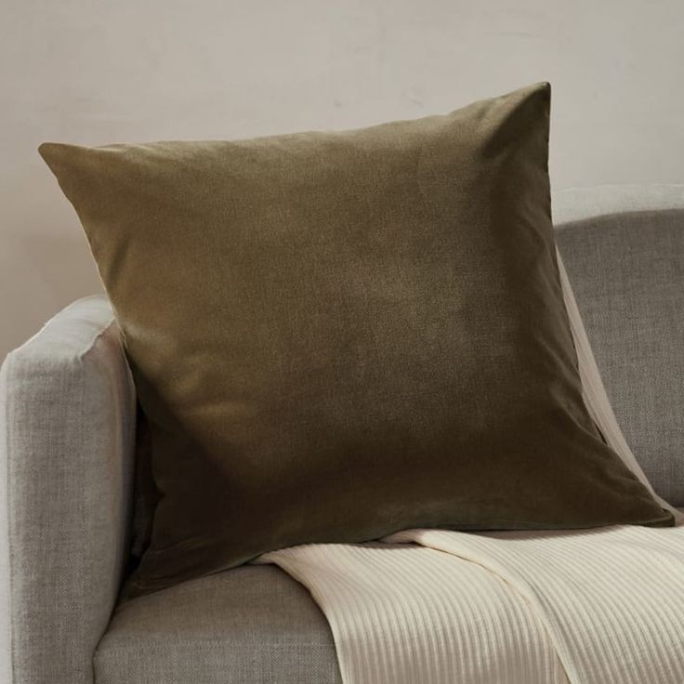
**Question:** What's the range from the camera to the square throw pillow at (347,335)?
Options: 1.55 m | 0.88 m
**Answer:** 1.55 m

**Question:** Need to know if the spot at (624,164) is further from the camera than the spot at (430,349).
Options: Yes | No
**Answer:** Yes

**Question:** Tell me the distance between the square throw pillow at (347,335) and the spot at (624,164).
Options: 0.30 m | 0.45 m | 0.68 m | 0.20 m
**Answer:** 0.68 m

